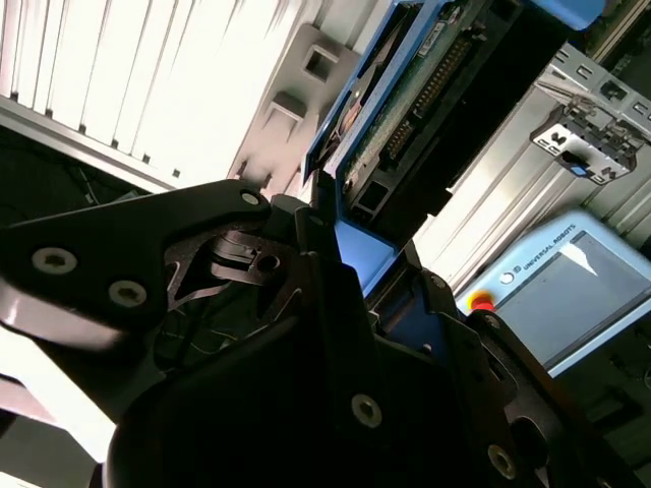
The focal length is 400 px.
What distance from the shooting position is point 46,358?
0.209 ft

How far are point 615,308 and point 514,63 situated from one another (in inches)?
23.35

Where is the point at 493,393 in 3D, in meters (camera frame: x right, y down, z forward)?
(0.037, 0.033, 0.087)

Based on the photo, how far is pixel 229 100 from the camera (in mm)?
461

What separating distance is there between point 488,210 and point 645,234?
21.7 cm

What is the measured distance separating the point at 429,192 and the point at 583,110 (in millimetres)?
291

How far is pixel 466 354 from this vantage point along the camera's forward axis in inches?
3.74

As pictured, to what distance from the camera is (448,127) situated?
0.390ft

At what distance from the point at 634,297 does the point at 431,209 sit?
0.579 meters

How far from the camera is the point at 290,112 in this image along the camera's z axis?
0.419m

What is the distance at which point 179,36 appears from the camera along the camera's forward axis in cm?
42.8

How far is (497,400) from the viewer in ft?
0.282

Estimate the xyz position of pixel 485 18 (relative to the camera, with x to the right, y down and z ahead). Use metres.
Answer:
(0.043, -0.060, 0.106)

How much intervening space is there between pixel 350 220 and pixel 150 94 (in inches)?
16.49

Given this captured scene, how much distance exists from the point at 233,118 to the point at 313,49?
132 millimetres

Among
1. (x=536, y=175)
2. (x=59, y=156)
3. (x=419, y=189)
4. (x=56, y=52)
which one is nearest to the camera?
(x=419, y=189)

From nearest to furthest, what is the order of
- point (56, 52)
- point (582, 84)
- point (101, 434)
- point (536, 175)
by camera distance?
point (101, 434) → point (582, 84) → point (56, 52) → point (536, 175)

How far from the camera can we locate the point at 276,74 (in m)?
0.441

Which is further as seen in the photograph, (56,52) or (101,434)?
(56,52)

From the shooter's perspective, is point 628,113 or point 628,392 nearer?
point 628,113

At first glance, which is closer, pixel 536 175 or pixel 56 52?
pixel 56 52

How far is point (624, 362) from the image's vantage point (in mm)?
1769

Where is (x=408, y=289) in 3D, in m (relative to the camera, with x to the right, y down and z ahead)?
(0.028, 0.016, 0.132)
